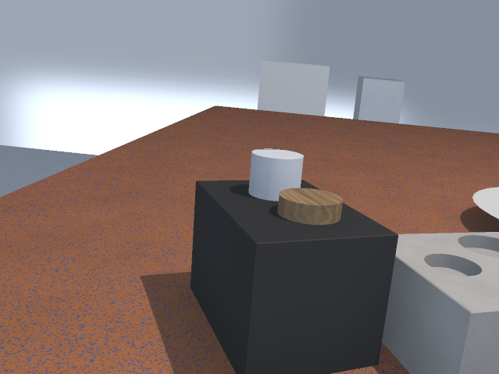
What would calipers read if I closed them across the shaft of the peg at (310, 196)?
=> Approx. 3.3 cm.
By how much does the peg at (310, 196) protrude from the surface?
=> Approx. 1.0 cm.
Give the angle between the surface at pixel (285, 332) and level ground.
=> Approx. 90°.
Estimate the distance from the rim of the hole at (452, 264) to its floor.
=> Approx. 0.8 cm.
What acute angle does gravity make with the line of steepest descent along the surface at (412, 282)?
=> Approx. 0°.
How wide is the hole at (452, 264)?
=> Approx. 2.9 cm.
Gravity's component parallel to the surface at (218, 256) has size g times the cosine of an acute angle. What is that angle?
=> Approx. 0°.
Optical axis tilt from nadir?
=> Approx. 76°.
